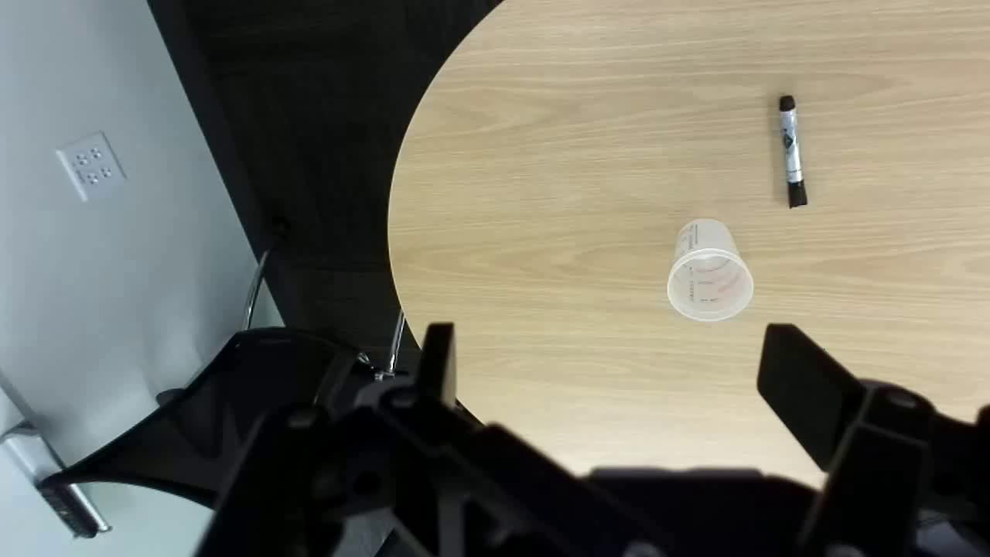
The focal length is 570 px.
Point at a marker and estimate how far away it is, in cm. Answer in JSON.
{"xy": [790, 147], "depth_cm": 64.0}
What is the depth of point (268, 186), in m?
1.75
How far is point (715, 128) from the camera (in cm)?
65.5
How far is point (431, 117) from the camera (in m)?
0.73
